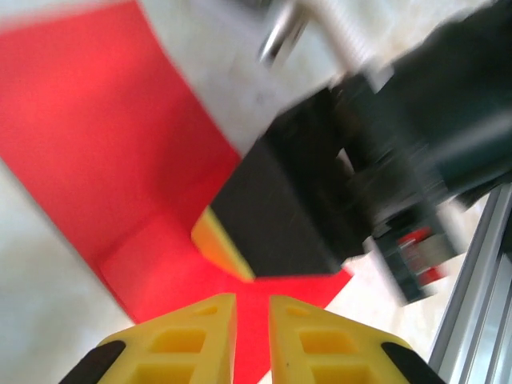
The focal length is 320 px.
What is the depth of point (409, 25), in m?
0.306
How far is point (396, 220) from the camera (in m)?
0.090
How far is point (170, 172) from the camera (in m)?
0.160
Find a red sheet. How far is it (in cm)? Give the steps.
Position in the image: (109, 140)
Edges: (76, 249), (221, 136)
Apparent size = √((221 − 76)² + (249 − 136)²) = 184 px
Real size ≈ 9.2 cm
Depth = focal length × real size ÷ apparent size = 320 × 9.2 ÷ 184 = 16.0 cm
